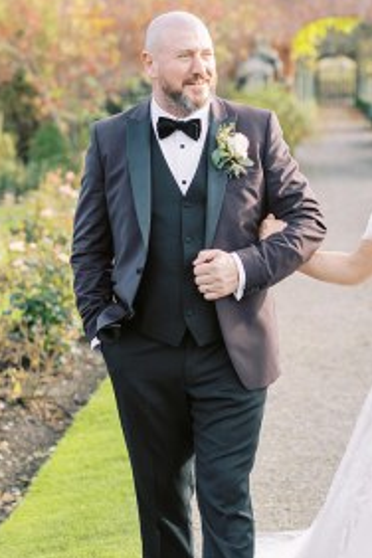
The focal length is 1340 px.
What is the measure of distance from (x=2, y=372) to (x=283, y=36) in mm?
18233

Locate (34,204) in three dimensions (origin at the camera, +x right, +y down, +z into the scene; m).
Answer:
(-1.16, -0.57, 10.36)

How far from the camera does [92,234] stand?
3.71 meters

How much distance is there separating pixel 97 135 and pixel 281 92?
17.6m

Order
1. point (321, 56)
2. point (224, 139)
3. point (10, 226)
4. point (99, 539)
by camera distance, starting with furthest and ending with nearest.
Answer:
point (321, 56) > point (10, 226) > point (99, 539) > point (224, 139)

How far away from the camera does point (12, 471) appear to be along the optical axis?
6.19m

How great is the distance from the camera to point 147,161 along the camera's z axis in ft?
11.7

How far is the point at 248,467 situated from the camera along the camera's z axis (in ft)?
12.1

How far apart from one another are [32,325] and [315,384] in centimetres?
167

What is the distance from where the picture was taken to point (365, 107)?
39433 millimetres

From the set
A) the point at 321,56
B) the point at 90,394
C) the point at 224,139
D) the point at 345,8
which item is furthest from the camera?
the point at 321,56

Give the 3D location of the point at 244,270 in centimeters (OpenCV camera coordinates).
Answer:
(15, -2, 351)

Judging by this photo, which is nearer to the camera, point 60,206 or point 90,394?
point 90,394

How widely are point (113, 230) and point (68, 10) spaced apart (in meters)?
17.7

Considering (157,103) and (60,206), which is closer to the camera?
(157,103)

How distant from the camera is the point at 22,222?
1043 centimetres

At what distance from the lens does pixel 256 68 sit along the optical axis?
22.2 m

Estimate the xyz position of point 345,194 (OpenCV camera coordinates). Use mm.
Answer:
(2052, -1084, 17173)

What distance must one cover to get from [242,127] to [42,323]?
430 cm

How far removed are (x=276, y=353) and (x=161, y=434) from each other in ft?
1.28

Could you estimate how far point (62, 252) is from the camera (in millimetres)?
8464

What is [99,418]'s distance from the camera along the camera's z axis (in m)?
7.04

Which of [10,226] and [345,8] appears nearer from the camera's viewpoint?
[10,226]
